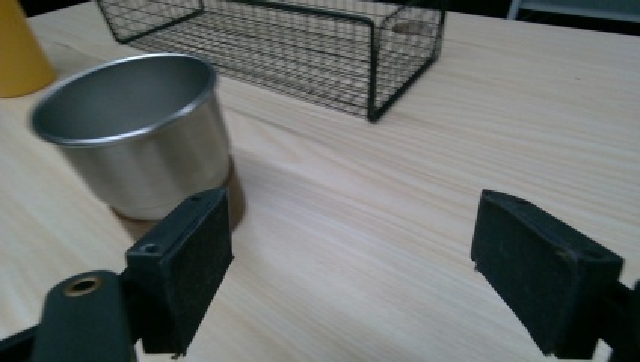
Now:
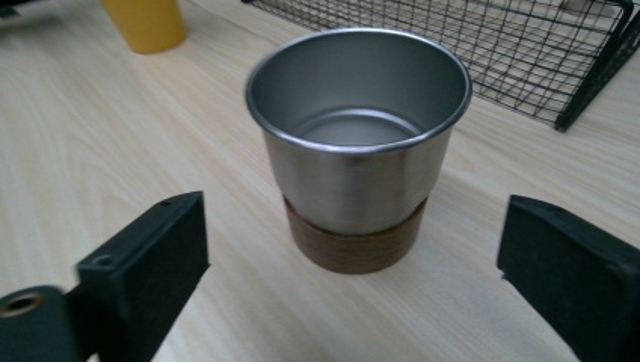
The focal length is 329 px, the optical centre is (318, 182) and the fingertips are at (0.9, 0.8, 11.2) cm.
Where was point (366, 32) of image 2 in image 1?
[144, 59]
